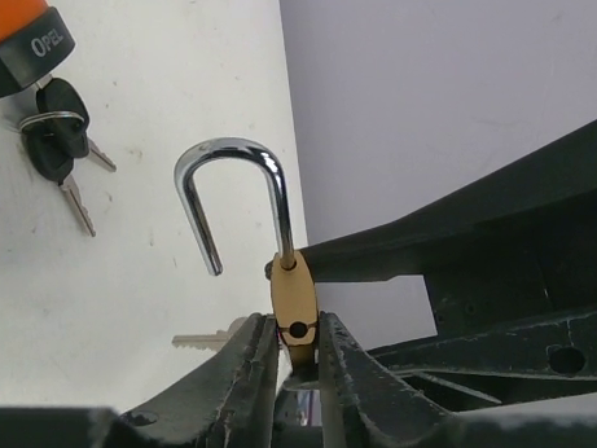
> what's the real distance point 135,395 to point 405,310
20.6 inches
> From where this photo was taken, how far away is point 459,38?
25.8 inches
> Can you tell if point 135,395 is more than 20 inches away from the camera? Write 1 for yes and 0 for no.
0
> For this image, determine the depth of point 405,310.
28.4 inches
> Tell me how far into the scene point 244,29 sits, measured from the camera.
19.7 inches
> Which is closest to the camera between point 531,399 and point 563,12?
point 531,399
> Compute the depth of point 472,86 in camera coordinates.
25.9 inches
